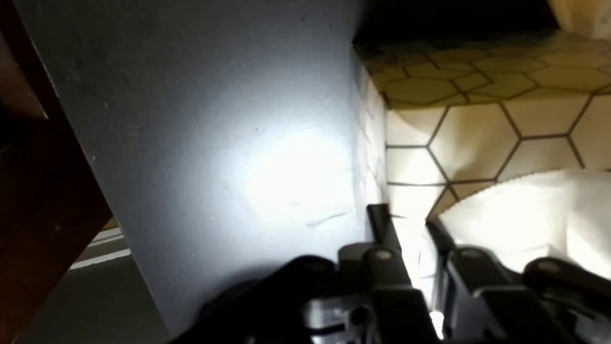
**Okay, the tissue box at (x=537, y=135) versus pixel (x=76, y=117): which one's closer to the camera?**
The tissue box at (x=537, y=135).

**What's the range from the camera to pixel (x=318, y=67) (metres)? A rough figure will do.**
About 0.26 metres.

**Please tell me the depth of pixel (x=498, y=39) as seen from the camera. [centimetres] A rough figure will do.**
About 22 centimetres.

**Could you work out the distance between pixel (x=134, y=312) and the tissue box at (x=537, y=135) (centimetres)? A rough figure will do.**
About 79 centimetres.

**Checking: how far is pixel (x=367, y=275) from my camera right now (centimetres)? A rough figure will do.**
About 12 centimetres.

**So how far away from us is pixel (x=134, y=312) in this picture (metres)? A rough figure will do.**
About 0.80 metres.

